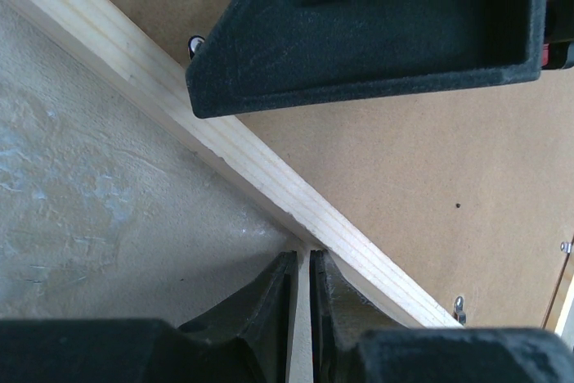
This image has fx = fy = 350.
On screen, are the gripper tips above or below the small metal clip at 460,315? Above
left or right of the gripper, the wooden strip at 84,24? Left
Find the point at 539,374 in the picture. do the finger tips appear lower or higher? Higher
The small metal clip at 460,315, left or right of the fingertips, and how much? 3.6 inches to the right
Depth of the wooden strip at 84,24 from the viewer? Approximately 3.6 inches
